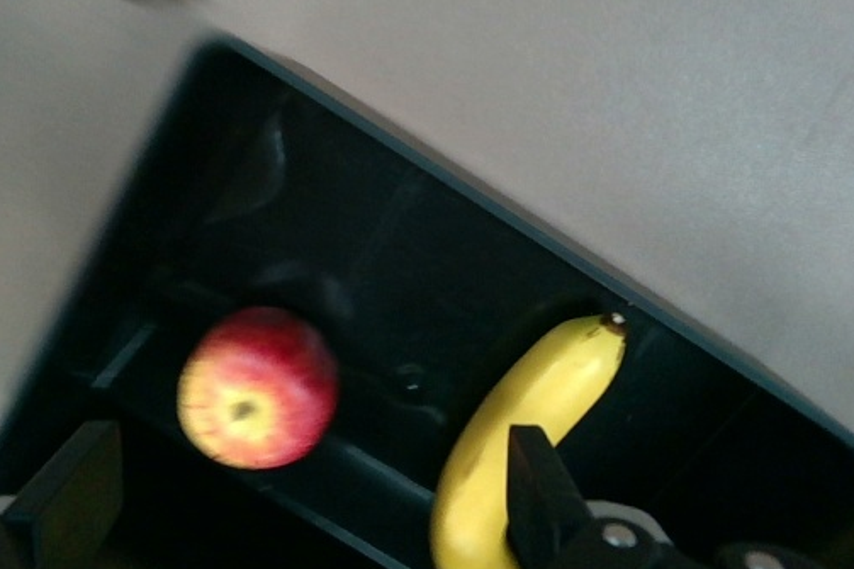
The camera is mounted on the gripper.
[request] Cutting the print down the middle and keeping only the left piece, would you still have most of the banana?
[reply] No.
[request] As the camera sees it, are both 'the gripper isn't right of the banana' and 'the banana isn't left of the gripper' true?
[reply] Yes.
